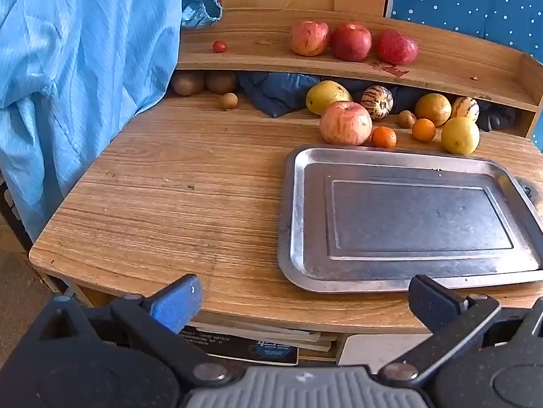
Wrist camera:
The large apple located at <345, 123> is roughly 6.7 centimeters across.
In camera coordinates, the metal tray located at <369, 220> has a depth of 33.2 centimeters.
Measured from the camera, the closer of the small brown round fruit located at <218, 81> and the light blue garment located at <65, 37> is the light blue garment.
